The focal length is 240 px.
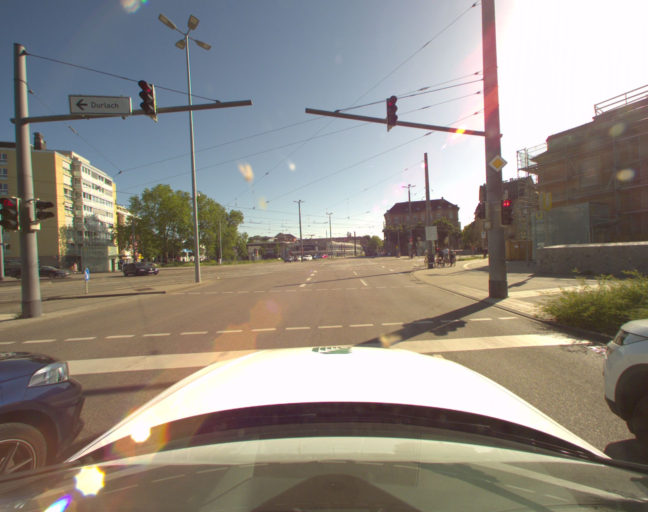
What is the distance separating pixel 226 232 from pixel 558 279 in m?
73.8

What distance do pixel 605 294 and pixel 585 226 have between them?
17695 mm

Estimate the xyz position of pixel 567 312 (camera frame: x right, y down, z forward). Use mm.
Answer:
(4750, 1131, 4822)

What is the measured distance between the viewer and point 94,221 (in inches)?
2151

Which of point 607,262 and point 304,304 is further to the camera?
point 607,262

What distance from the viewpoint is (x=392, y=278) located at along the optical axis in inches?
592

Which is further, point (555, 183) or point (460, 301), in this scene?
point (555, 183)

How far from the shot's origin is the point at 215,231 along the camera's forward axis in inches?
2582

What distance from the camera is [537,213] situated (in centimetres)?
1954

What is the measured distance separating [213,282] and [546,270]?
60.8 feet

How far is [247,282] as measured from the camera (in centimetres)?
1486

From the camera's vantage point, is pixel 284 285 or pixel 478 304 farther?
pixel 284 285

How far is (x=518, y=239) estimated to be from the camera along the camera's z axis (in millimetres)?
30881

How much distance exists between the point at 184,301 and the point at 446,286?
35.5 feet

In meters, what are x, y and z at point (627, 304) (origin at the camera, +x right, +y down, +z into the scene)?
(5.46, 0.90, 4.44)

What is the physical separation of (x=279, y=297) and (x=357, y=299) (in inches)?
117

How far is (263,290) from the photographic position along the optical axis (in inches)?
442

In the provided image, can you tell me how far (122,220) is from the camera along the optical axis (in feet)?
219

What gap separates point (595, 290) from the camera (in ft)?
15.8

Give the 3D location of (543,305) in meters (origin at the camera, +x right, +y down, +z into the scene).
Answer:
(4.68, 1.09, 5.28)

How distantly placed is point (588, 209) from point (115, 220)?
89.5 m

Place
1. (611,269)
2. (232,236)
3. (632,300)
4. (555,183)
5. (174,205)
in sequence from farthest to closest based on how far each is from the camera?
(232,236), (174,205), (555,183), (611,269), (632,300)

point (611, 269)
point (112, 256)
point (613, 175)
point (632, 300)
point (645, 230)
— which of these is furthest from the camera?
point (112, 256)
